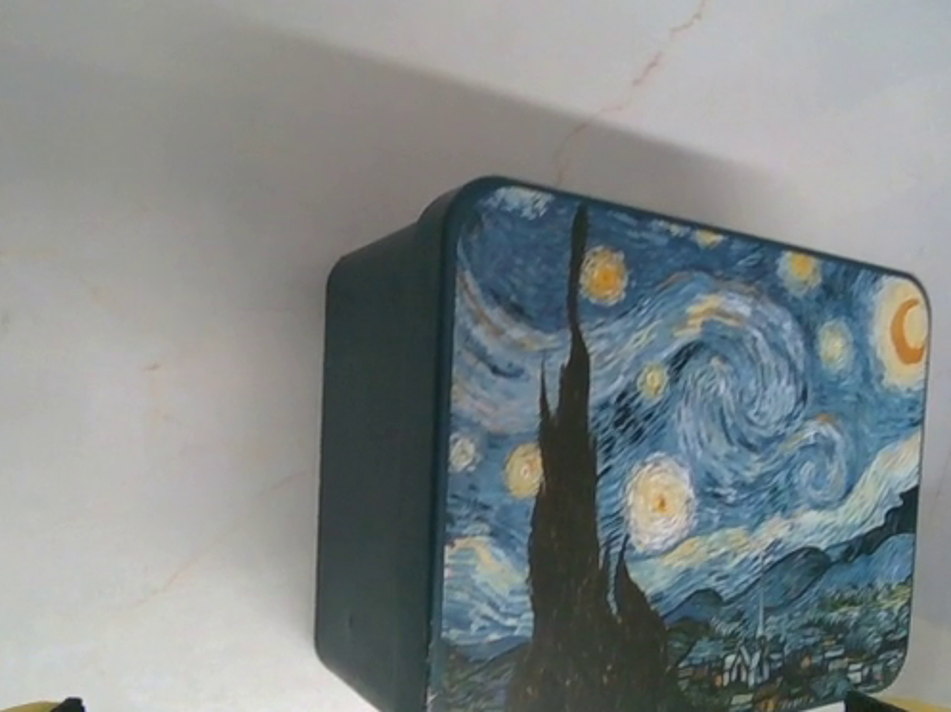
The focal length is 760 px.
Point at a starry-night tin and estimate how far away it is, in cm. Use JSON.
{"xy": [640, 479], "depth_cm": 17.3}
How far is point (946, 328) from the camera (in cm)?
37.0
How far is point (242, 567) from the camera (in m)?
0.205
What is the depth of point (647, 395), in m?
0.173
